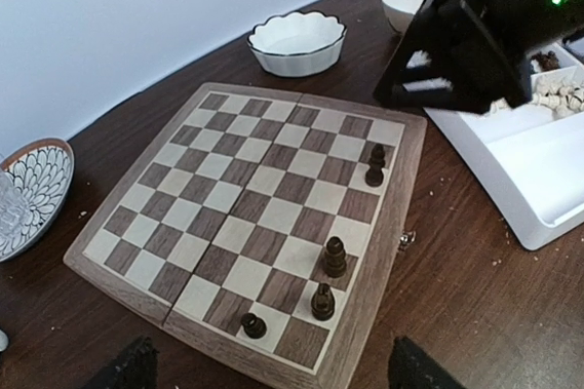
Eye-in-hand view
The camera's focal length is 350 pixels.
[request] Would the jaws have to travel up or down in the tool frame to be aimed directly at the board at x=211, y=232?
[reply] down
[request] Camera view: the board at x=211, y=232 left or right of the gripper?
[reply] left
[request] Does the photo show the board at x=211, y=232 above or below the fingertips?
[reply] above
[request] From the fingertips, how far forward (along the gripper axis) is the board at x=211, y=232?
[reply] about 18.3 centimeters
